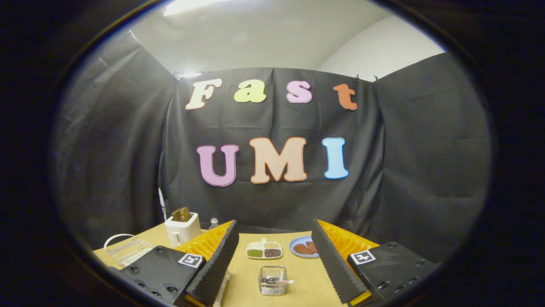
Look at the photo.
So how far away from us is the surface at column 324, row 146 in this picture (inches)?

around 39.4 in

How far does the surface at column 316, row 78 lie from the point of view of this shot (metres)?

around 1.141 m

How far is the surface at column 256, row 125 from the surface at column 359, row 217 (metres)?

around 1.059 m

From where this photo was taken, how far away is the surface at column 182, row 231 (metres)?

around 0.445 m

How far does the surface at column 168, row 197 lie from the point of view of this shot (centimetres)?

around 92.0 cm

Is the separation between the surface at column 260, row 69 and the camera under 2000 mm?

yes

